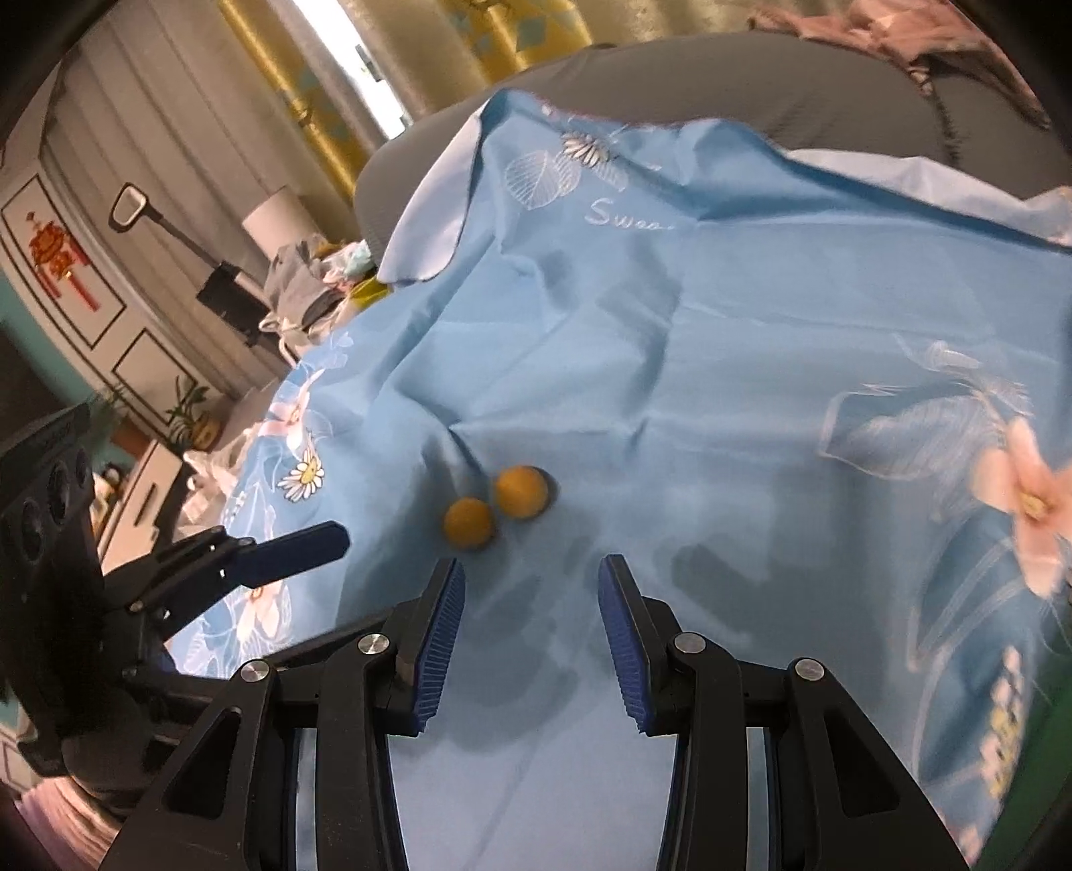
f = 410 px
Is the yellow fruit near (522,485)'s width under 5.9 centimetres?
Yes.

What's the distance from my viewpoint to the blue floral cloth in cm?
15.8 centimetres.

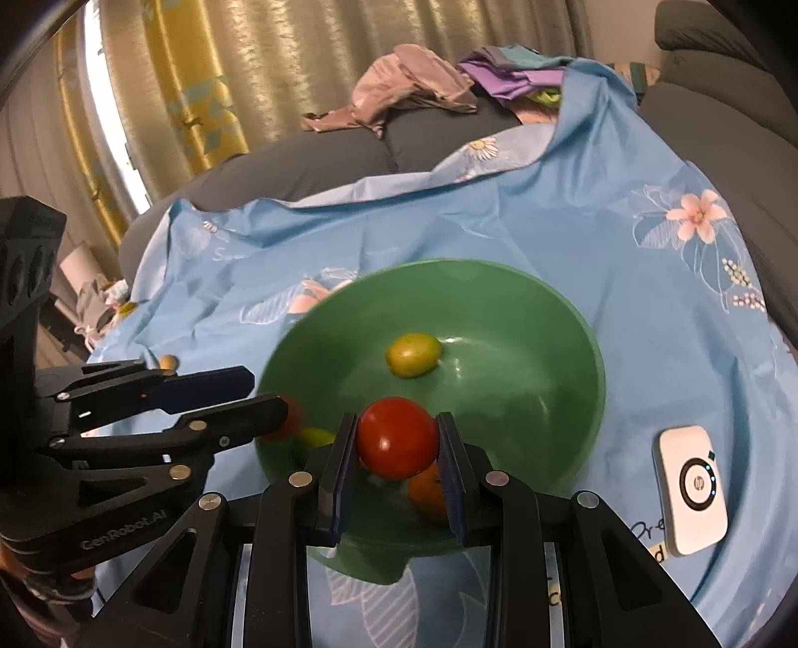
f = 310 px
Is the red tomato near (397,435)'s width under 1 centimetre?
No.

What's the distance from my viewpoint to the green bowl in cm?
22.0 centimetres.

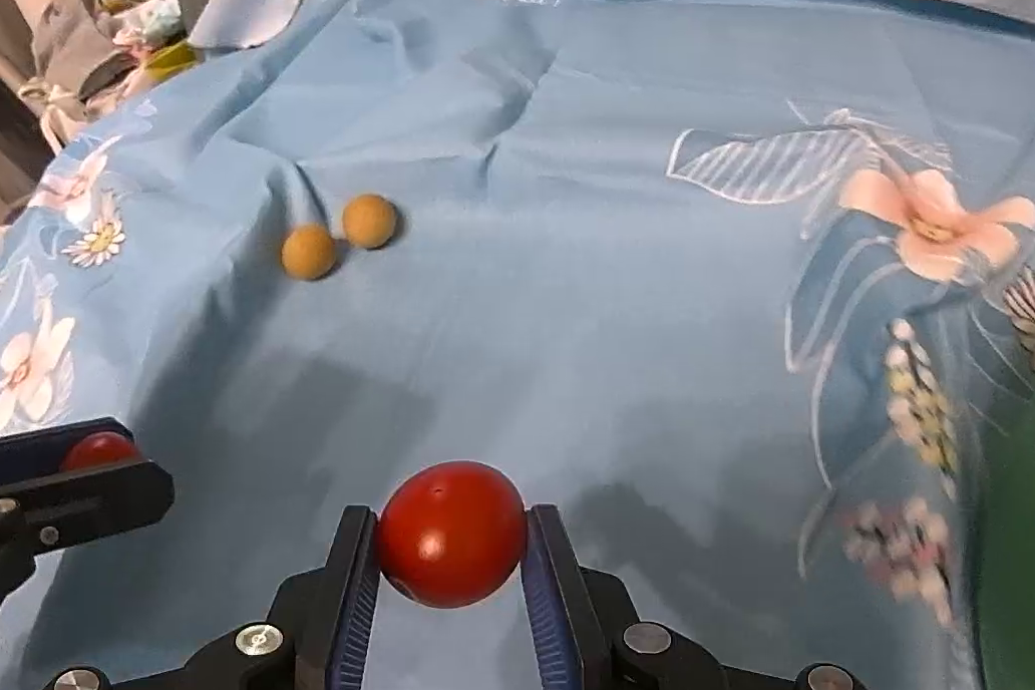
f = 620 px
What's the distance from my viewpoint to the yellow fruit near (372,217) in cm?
28.6 centimetres.

